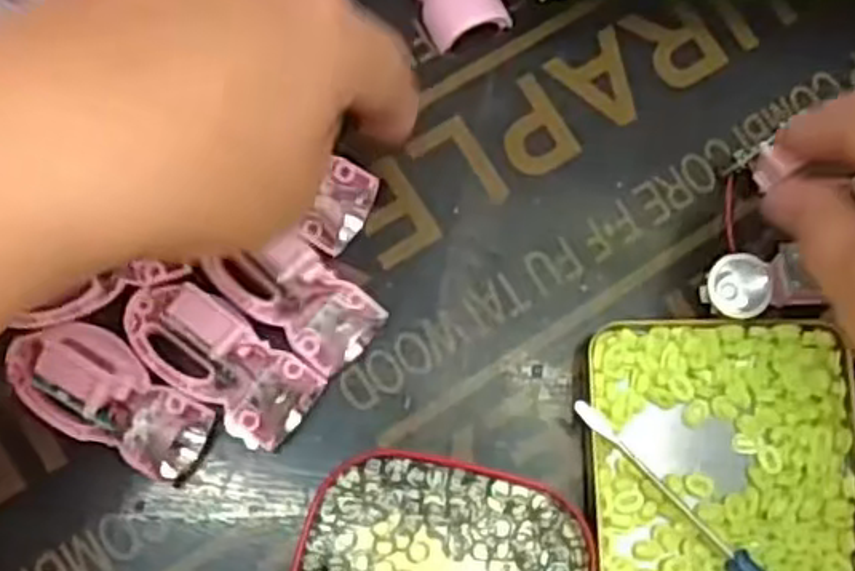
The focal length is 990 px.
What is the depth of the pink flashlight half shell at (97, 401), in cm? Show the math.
Edges: (9, 343), (207, 443)
Actual size ≈ 7.2 cm
Size in the image = √((207 - 9)² + (443 - 343)²) = 222 px
Depth = focal length · actual size / size in the image = 990 · 7.2 / 222 = 32.1 cm
